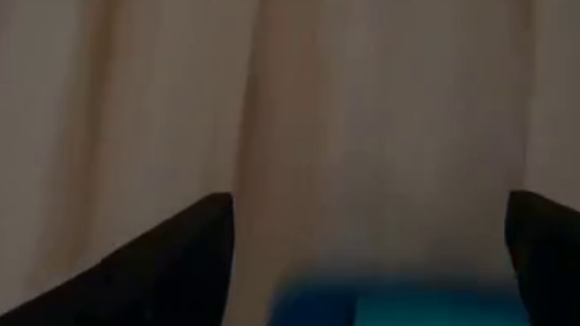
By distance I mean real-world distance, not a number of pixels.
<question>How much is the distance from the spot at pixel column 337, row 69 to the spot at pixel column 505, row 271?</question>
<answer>approx 132 mm</answer>
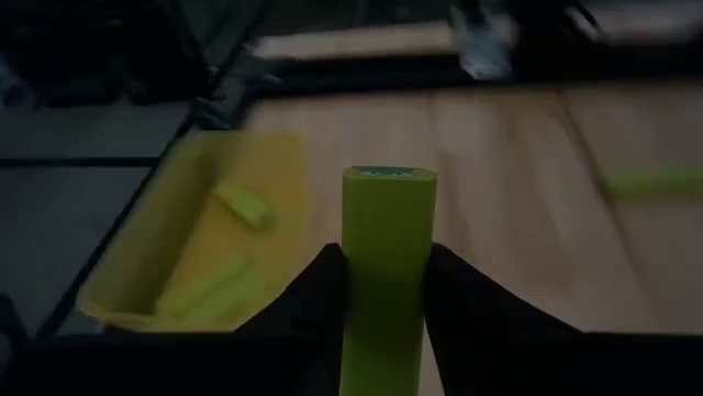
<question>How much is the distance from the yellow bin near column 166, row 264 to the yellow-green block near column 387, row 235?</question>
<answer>approx 278 mm</answer>
